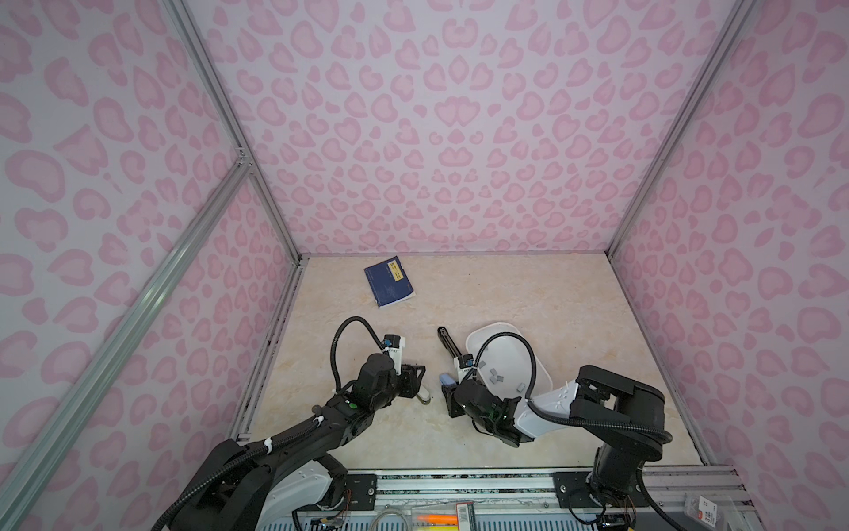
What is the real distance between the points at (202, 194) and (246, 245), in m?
0.208
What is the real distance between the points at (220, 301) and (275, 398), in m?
0.295
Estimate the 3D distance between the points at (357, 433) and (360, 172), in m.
0.742
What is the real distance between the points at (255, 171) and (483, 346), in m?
0.821
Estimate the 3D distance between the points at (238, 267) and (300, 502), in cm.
64.8
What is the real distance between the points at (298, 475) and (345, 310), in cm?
55.9
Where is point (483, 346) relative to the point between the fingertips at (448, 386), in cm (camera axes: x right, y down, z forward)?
7.9, -12.7, -10.3
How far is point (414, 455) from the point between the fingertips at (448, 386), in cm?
18.8
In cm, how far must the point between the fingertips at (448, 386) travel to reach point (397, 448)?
20.1
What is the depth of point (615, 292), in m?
1.127
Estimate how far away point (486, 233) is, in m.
1.201
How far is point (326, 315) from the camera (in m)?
1.066
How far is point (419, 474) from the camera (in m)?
0.782
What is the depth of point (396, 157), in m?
0.982
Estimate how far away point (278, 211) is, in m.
1.102
